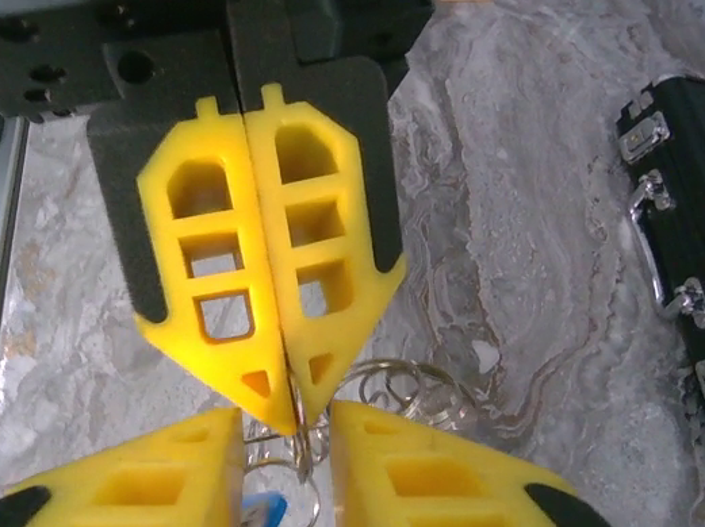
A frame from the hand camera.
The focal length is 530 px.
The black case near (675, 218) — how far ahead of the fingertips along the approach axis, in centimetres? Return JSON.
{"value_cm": 28.1}
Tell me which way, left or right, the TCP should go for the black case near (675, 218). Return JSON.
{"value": "right"}
